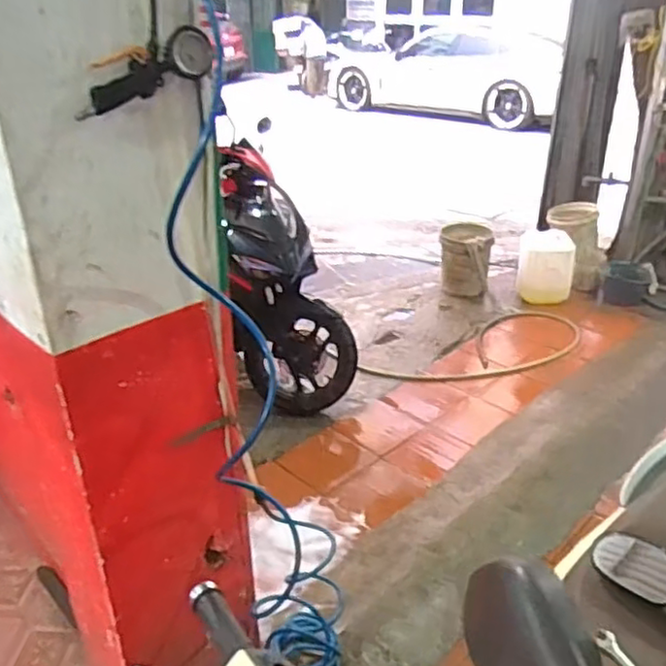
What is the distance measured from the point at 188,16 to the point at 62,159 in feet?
0.979

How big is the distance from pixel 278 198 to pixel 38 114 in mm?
1782

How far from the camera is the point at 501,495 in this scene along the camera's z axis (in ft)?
7.270

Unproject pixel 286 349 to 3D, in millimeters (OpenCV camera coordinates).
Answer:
(-195, 72, 2797)

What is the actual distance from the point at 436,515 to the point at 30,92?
1.738 m

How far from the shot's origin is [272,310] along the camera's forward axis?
8.997 ft

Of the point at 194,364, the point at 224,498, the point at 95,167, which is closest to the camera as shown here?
the point at 95,167

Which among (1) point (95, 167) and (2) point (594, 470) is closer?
(1) point (95, 167)

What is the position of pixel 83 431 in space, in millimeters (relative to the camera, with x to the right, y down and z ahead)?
(-429, 170, 1137)

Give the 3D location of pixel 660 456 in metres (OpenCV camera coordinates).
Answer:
(0.611, 0.231, 1.232)

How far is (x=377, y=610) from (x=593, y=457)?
1094 millimetres

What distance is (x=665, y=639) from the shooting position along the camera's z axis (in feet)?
2.973

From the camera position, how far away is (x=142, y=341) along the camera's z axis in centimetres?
116.9

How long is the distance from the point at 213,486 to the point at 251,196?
147.1 centimetres

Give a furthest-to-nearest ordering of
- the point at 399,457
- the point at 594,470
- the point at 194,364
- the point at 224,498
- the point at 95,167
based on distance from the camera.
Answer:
the point at 399,457, the point at 594,470, the point at 224,498, the point at 194,364, the point at 95,167

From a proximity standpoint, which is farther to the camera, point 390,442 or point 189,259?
point 390,442

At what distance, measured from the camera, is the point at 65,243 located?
99.5 cm

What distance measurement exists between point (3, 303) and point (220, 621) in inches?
29.14

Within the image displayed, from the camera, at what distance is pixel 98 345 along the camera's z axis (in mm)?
1104

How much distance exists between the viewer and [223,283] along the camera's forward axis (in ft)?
4.047

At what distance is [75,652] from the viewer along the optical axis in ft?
5.613

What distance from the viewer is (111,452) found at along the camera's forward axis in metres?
1.198

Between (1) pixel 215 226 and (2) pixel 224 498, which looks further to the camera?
(2) pixel 224 498
